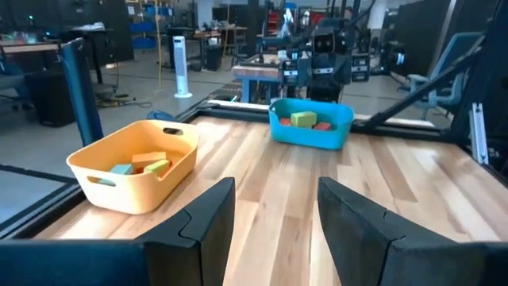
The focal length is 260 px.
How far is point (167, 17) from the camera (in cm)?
486.2
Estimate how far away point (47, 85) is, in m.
2.747
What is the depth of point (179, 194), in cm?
44.2
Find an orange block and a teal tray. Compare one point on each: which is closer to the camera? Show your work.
Orange block: pixel (145, 159), depth ≈ 48.4 cm
Teal tray: pixel (334, 114), depth ≈ 68.7 cm
Compare the depths: 48.4 < 68.7
Closer: orange block
